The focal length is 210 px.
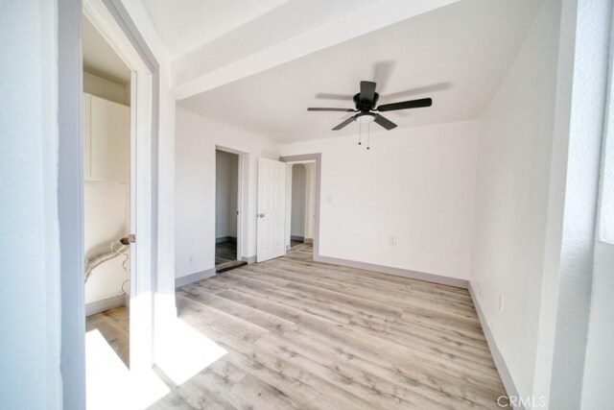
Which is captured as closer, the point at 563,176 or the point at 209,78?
the point at 563,176

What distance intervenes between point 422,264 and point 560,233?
2.85m

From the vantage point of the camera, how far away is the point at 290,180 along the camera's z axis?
16.0ft

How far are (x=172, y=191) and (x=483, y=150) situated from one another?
3473mm

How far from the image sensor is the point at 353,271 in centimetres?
370

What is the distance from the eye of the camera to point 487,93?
7.31 ft

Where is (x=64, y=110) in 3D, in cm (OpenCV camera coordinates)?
(-78, -30, 68)

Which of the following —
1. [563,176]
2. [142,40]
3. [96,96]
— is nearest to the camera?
[563,176]

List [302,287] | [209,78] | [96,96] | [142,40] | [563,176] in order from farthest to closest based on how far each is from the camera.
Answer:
[302,287]
[96,96]
[209,78]
[142,40]
[563,176]

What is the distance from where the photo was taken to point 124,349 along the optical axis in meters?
1.74

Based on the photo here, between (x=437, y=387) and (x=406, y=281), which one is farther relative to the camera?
(x=406, y=281)

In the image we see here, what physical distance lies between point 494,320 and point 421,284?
1.44m

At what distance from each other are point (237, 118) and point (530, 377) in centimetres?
375

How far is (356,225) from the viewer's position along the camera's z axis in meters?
3.89

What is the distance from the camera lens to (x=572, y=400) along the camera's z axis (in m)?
0.75

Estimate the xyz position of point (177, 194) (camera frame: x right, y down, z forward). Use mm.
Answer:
(-1760, -144, 2889)

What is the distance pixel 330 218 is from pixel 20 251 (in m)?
3.78

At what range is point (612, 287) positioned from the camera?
66 cm

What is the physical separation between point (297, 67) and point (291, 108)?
0.88 m

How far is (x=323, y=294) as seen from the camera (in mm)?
2773

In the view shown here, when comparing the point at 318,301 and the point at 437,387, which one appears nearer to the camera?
the point at 437,387

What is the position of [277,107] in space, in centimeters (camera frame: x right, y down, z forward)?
(-38, -126, 272)

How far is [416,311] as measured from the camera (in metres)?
2.39
